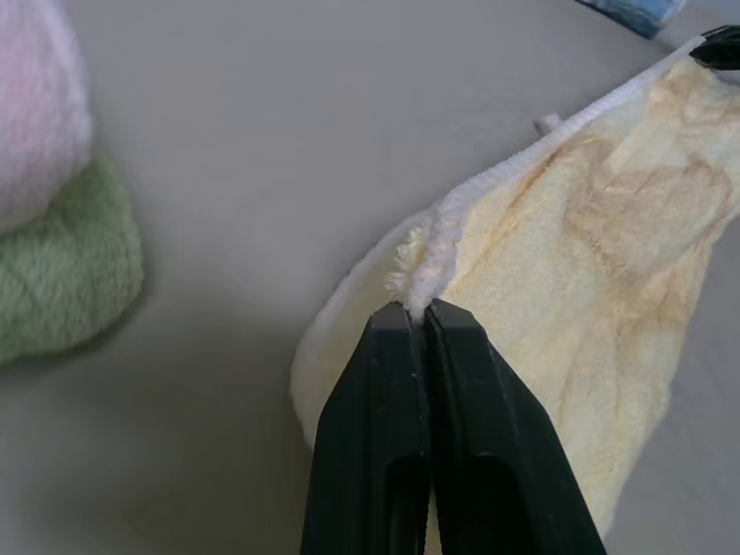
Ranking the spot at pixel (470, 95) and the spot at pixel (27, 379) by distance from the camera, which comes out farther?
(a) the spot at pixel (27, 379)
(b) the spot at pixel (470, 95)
(b)
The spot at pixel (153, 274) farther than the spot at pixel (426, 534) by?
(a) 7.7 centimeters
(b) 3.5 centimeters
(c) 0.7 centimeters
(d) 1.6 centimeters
(a)
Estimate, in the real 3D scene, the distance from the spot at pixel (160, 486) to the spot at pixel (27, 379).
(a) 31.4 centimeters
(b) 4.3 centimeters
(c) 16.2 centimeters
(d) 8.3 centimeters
(b)
